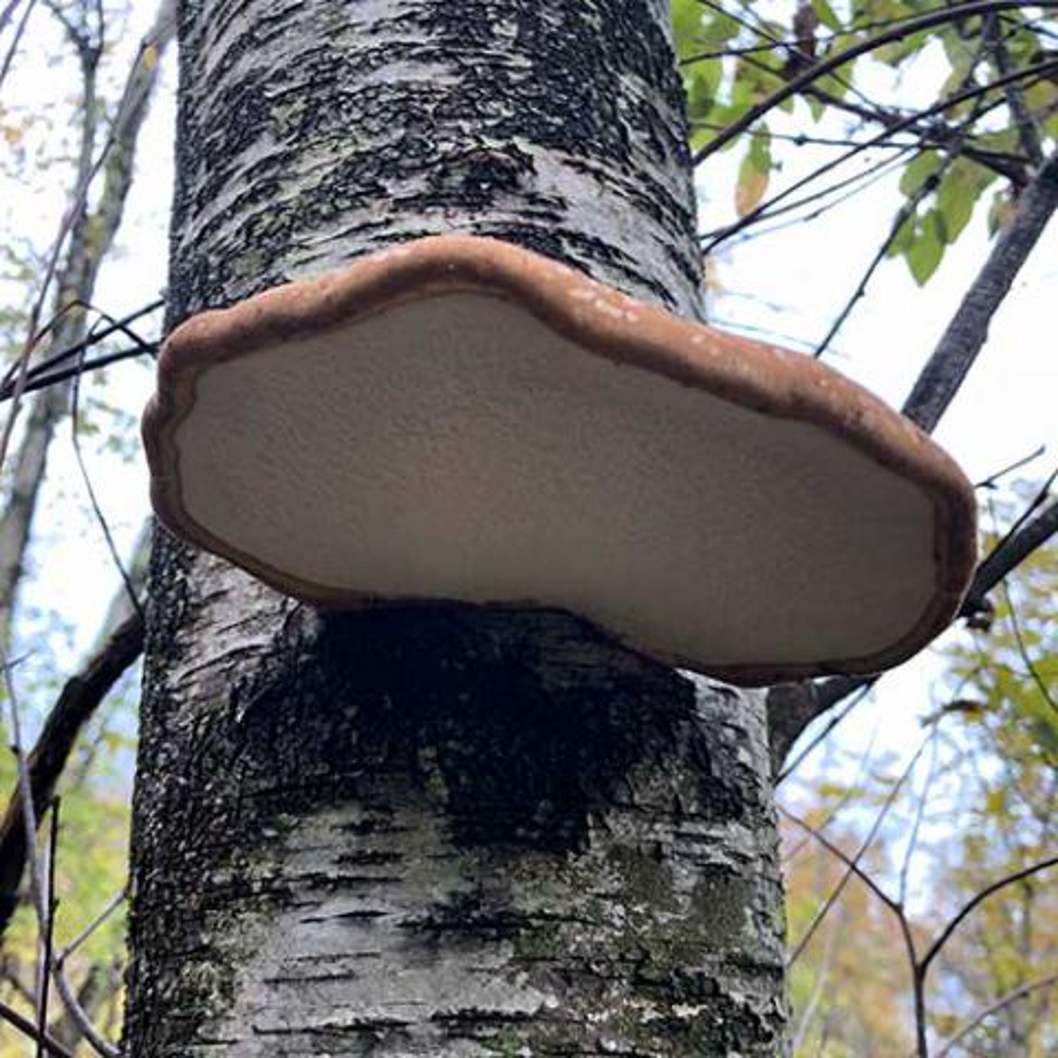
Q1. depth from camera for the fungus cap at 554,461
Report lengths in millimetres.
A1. 474 millimetres.

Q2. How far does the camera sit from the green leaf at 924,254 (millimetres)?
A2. 933 millimetres.

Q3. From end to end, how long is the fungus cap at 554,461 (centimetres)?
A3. 20.5 centimetres.

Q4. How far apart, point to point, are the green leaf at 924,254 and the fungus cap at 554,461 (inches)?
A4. 20.1 inches.

